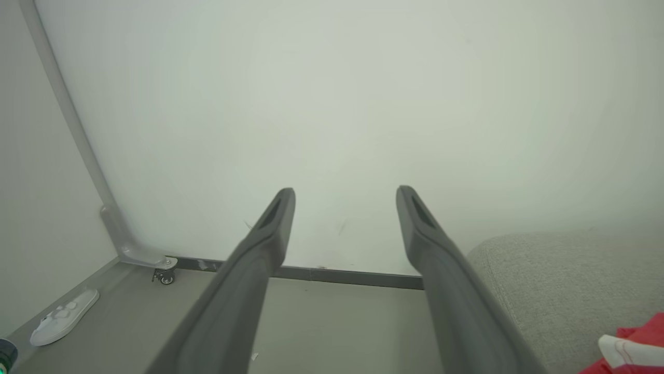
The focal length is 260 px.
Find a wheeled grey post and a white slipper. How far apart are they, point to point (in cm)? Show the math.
Wheeled grey post: at (129, 255), depth ~ 76.9 cm
White slipper: at (63, 317), depth ~ 63.5 cm
Gap across the image ~ 16.0 cm
Depth gap = 76.9 - 63.5 = 13.4 cm
Distance = sqrt(gap across the image**2 + depth gap**2) = sqrt(16.0**2 + 13.4**2) = 20.9 cm
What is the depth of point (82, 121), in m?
0.67
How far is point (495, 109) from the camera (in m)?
0.46
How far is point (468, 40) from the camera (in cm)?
42.4
